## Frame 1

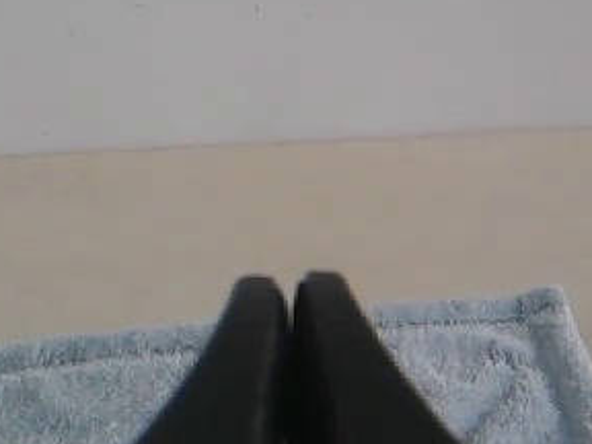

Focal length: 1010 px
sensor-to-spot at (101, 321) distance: 53.8 cm
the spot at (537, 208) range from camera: 62.4 cm
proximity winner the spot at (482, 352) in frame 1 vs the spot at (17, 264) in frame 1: the spot at (482, 352) in frame 1
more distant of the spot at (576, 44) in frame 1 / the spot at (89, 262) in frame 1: the spot at (576, 44) in frame 1
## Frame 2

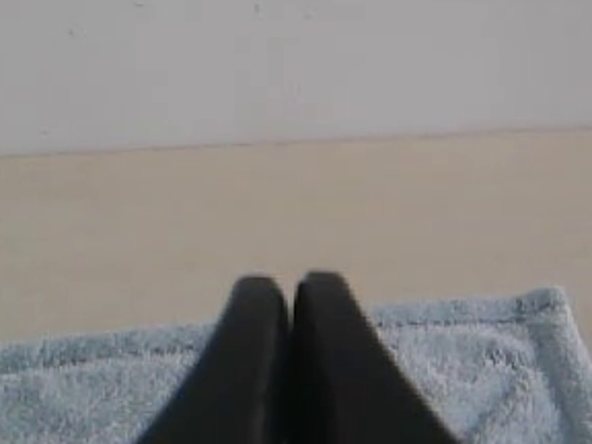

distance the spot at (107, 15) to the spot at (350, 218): 22.3 cm
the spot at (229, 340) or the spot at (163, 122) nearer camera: the spot at (229, 340)
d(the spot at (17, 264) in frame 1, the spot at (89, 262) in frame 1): 4.1 cm
